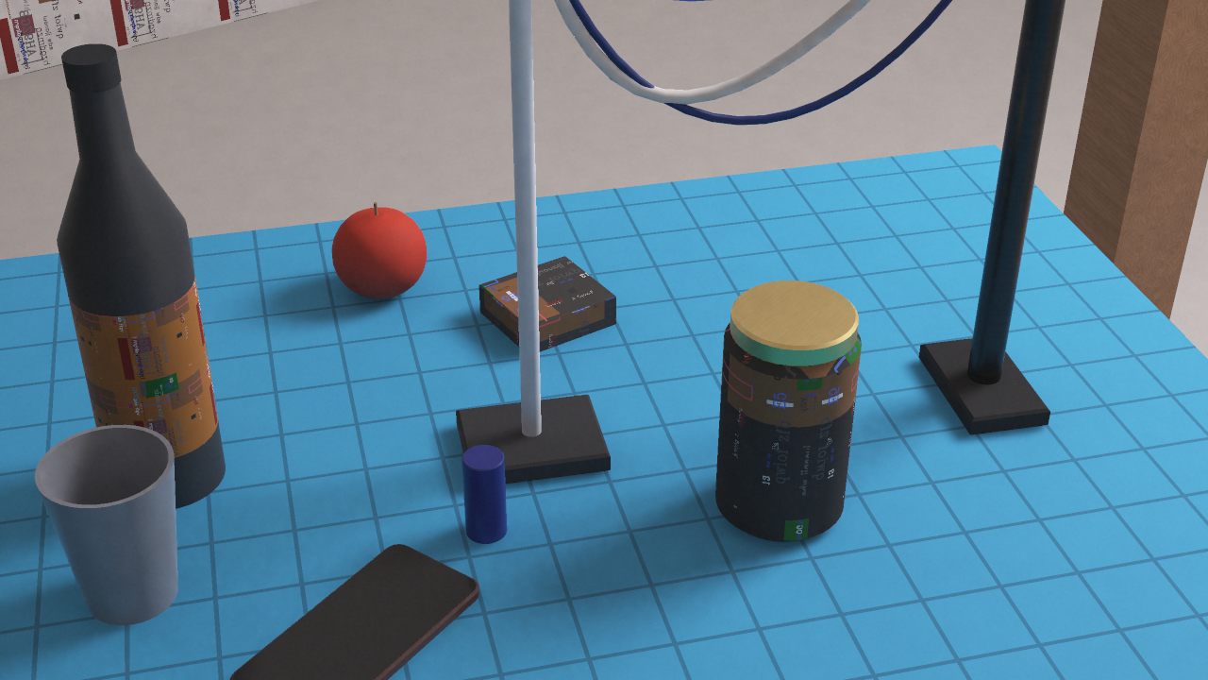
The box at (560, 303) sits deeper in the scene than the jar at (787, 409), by 24.8 centimetres.
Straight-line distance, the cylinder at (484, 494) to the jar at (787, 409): 19.4 centimetres.
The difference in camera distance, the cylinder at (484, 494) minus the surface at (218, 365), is -18.7 centimetres.
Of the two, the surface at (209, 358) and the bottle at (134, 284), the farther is the surface at (209, 358).
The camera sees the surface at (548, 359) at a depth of 118.7 centimetres.
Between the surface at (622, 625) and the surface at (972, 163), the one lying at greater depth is the surface at (972, 163).
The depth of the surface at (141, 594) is 94.1 centimetres.
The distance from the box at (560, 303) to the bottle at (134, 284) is 35.2 centimetres.
